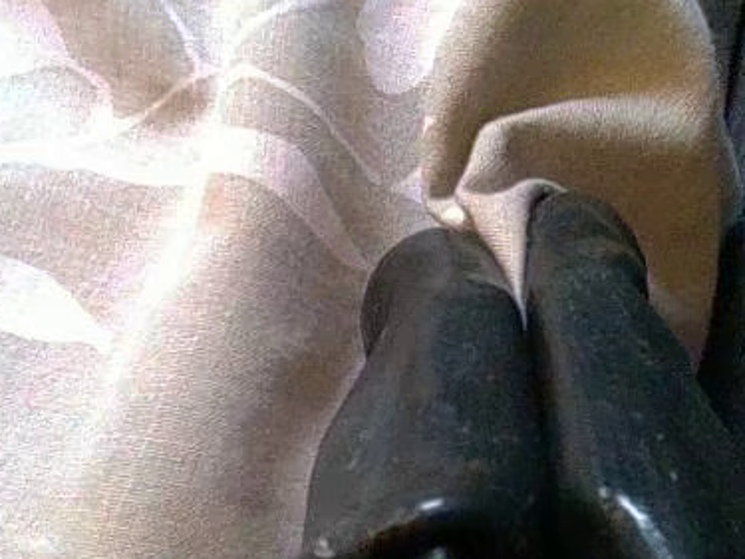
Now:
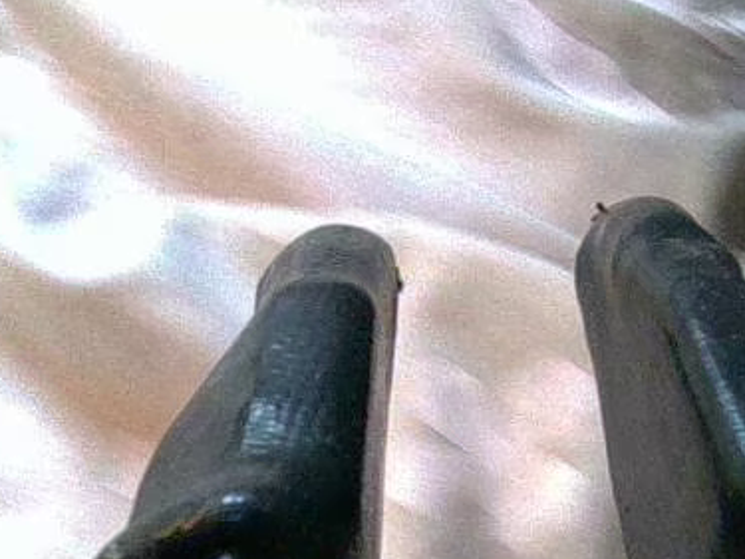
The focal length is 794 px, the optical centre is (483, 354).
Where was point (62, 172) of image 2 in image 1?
out of view
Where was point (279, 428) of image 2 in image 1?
moved
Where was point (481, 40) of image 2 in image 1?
out of view
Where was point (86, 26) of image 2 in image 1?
out of view
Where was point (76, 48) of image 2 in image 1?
out of view
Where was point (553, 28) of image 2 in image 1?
out of view
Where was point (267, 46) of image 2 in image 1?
out of view
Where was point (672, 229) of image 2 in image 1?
on the gripper
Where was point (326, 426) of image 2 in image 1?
on the gripper
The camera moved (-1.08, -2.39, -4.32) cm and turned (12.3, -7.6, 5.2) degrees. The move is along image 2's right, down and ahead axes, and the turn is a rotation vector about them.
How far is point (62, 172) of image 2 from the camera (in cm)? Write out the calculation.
In image 1: out of view, so can't triangulate
Estimated depth ≈ 19.3 cm
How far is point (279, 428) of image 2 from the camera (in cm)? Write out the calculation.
In image 1: it moved, so can't triangulate
Estimated depth ≈ 5.9 cm
